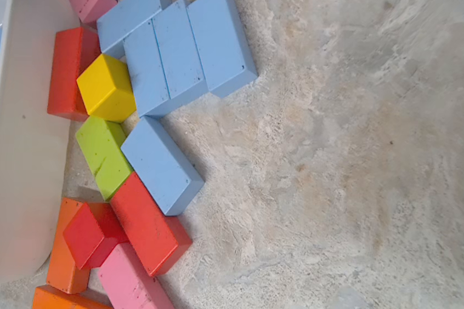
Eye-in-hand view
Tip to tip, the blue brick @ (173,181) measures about 6.5 centimeters.
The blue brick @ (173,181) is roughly 3.3 centimeters across.
